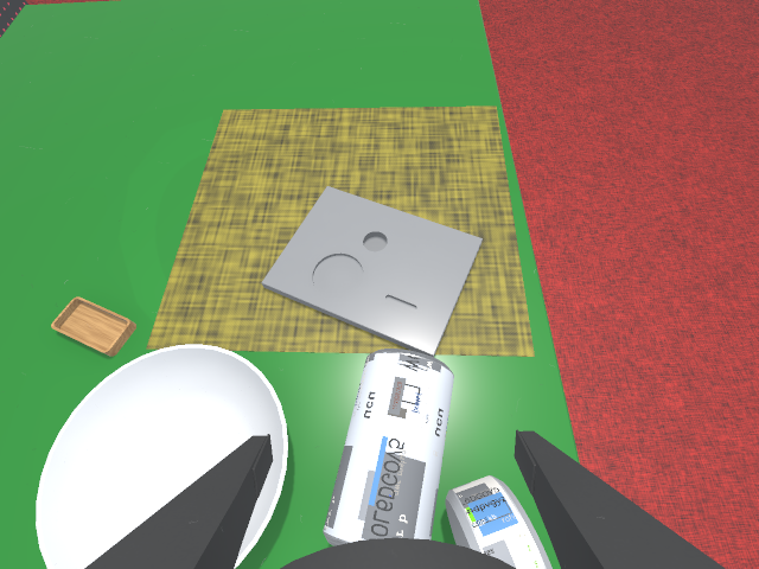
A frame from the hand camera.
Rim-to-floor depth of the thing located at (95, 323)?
0.8 cm
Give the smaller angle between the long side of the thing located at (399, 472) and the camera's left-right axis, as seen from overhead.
77 degrees
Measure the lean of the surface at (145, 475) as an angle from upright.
90 degrees
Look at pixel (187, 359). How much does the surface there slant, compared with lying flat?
53 degrees
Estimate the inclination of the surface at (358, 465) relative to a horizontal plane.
33 degrees
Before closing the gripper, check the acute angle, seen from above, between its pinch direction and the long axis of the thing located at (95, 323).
24 degrees
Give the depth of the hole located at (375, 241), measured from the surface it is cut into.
0.8 cm
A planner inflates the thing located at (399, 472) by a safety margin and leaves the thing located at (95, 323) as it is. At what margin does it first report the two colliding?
21.6 cm
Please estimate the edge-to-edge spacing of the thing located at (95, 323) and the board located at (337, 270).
11.7 cm
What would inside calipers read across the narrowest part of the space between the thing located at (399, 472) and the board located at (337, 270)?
1.8 cm
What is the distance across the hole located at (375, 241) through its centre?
2.3 cm
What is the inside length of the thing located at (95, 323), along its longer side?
6.2 cm
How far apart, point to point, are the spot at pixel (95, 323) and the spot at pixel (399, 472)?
30.6 cm
